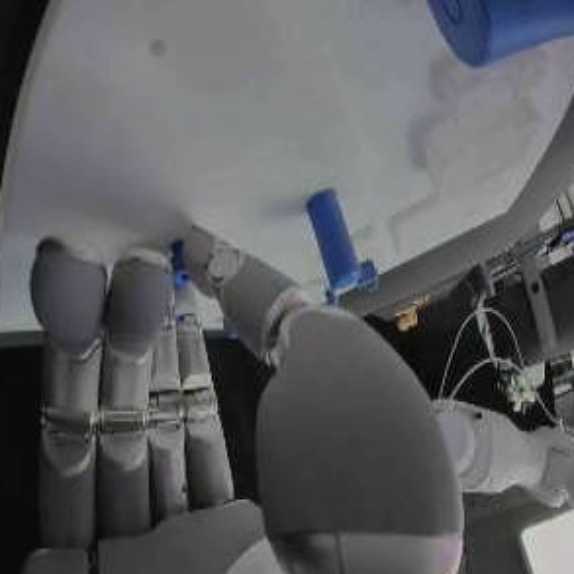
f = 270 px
Between the surface at (x=292, y=91) and the surface at (x=132, y=516), the object deeper in the scene is the surface at (x=292, y=91).
Between the surface at (x=351, y=69) and the surface at (x=386, y=187), the object deeper in the scene is the surface at (x=386, y=187).
Between the surface at (x=243, y=108) and the surface at (x=359, y=177), the object deeper in the scene is the surface at (x=359, y=177).
The depth of the surface at (x=426, y=120) is 11.9 centimetres.
The distance separating the surface at (x=386, y=187) and the surface at (x=351, y=69) is roughly 8.9 centimetres.
The distance of the surface at (x=292, y=91) from the surface at (x=426, y=120) is about 7.4 centimetres.
